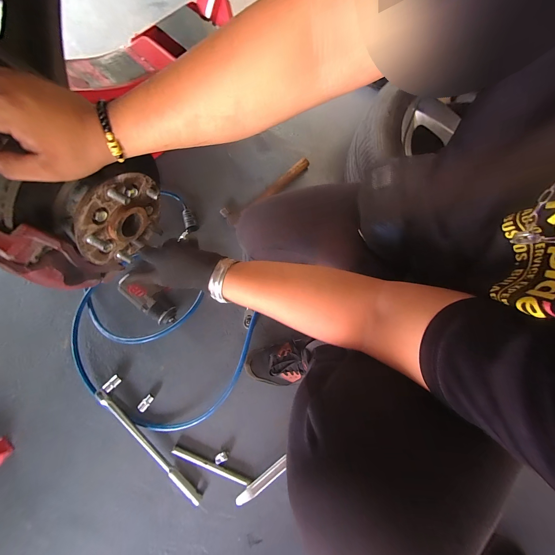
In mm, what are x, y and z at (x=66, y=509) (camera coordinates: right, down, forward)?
(-470, 518, 541)

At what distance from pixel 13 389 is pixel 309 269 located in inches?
32.15

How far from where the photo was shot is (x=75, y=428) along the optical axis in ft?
1.965

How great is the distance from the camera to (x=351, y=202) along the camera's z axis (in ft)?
1.437

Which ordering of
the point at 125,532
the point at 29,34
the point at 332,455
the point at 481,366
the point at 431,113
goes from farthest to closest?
the point at 431,113 > the point at 125,532 > the point at 29,34 > the point at 332,455 > the point at 481,366

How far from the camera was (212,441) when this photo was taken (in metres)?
0.606

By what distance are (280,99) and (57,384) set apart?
2.713ft

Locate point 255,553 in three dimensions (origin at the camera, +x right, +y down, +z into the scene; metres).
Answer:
(-0.048, 0.614, 0.538)

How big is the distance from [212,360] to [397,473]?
0.511m

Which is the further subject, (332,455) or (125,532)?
(125,532)

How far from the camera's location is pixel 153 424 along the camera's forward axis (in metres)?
0.595

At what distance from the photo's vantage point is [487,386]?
6.27 inches

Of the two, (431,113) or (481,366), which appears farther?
(431,113)

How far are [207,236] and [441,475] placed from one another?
69.3 cm

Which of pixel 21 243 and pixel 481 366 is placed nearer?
pixel 481 366

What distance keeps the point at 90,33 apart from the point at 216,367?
1275 mm

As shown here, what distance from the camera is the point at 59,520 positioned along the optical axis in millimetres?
534

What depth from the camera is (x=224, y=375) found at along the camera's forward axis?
2.042ft

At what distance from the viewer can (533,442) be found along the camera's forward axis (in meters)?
0.134

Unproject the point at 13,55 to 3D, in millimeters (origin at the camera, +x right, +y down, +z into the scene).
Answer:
(-515, -433, 473)

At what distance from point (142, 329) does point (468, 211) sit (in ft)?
2.542

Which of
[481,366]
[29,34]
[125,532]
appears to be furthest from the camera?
[125,532]

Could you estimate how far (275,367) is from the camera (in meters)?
0.587
